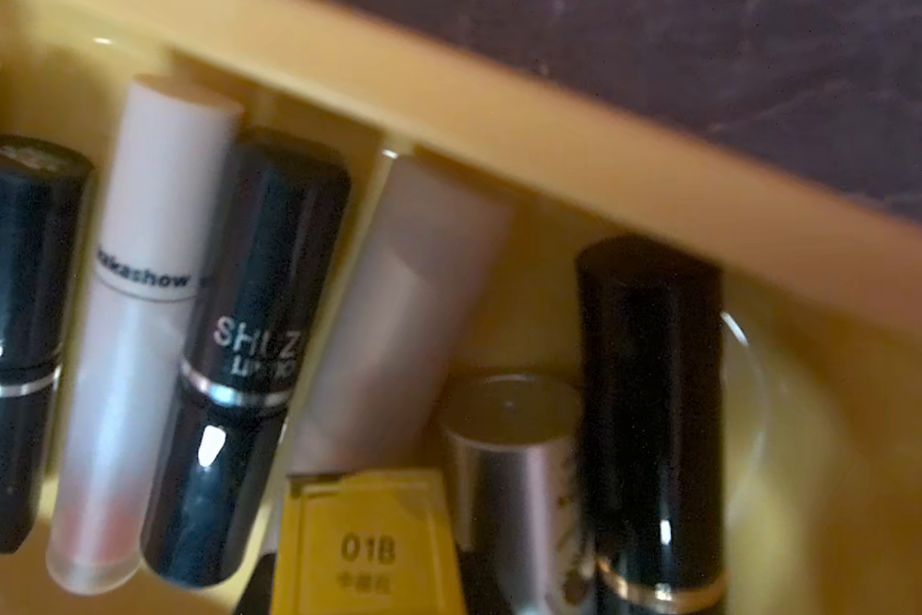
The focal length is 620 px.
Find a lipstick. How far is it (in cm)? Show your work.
Location: (649, 290)
Edge pixels: (586, 498), (721, 495)
Apparent size = √((721 − 586)² + (498 − 495)²) = 135 px
Actual size ≈ 1.9 cm
Depth = focal length × actual size / apparent size = 620 × 1.9 / 135 = 8.7 cm
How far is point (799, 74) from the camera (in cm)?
9.4
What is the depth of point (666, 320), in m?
0.086
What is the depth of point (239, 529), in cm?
11.1
